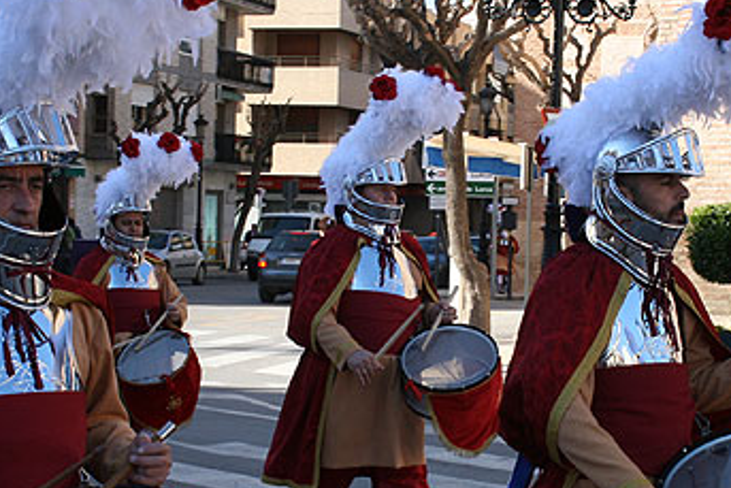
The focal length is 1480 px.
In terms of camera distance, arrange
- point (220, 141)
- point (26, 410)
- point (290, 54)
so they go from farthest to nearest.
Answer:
point (290, 54) > point (220, 141) > point (26, 410)

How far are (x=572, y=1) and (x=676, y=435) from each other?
608 inches

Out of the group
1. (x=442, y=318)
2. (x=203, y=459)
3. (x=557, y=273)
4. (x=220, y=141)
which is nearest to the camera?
(x=557, y=273)

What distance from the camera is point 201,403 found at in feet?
47.7

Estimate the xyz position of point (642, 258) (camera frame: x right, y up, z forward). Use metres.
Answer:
(0.78, -0.04, 4.17)

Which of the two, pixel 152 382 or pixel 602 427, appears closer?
pixel 602 427

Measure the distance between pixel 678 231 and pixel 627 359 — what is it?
392mm

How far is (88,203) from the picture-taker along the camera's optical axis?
154ft

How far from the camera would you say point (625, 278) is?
4155 millimetres

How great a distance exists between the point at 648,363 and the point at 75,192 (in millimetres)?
44645

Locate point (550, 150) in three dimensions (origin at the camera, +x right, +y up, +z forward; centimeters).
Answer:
(57, 29, 455)

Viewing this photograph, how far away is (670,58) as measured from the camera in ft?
13.9

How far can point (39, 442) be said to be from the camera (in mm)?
3501

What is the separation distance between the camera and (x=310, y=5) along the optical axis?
6640 centimetres

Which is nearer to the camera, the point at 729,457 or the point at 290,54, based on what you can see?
the point at 729,457

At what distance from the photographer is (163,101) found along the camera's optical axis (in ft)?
154

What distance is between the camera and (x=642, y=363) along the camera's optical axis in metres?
4.12

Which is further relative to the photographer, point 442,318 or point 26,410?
point 442,318

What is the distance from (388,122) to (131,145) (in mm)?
2986

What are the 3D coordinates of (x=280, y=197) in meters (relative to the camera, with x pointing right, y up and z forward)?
(-3.83, 2.10, 67.21)

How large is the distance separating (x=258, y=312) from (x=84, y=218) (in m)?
19.9

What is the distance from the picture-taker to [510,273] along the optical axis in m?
35.4

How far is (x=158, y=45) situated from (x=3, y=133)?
43 cm
